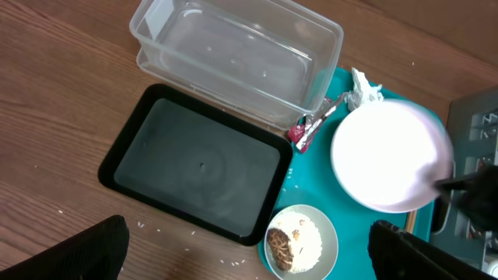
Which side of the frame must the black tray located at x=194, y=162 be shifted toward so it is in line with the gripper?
right
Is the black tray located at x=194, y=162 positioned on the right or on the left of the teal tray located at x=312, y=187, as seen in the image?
left
